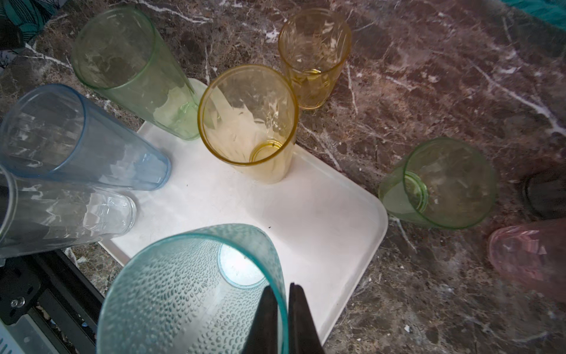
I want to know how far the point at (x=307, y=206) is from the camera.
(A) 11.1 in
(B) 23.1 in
(A) 11.1 in
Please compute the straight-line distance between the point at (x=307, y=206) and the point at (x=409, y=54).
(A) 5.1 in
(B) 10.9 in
(B) 10.9 in
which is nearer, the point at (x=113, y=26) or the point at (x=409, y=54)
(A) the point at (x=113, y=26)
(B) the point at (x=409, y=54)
(A) the point at (x=113, y=26)
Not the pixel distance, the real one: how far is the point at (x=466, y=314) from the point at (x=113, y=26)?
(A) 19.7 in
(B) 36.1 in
(A) 19.7 in
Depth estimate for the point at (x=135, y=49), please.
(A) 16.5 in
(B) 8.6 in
(B) 8.6 in
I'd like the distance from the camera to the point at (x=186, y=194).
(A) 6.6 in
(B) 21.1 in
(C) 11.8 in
(C) 11.8 in
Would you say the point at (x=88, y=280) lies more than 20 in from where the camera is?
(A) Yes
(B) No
(B) No
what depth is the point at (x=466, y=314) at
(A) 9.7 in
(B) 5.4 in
(A) 9.7 in
